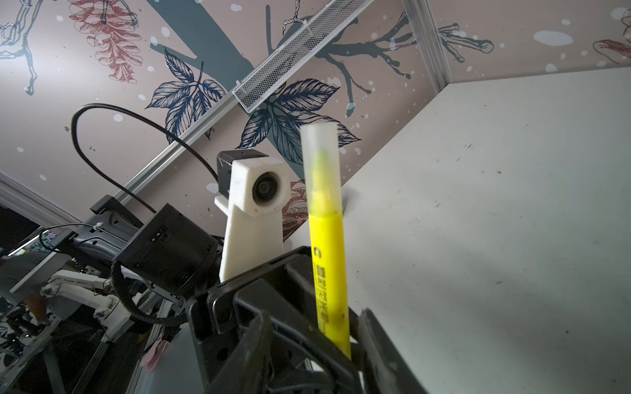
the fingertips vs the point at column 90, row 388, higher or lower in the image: higher
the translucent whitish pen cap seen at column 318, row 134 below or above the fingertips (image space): above
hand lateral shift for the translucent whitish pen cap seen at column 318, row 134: right by 0.3 centimetres
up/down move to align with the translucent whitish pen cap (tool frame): up by 6.8 centimetres
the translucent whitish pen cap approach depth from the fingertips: 2.3 centimetres
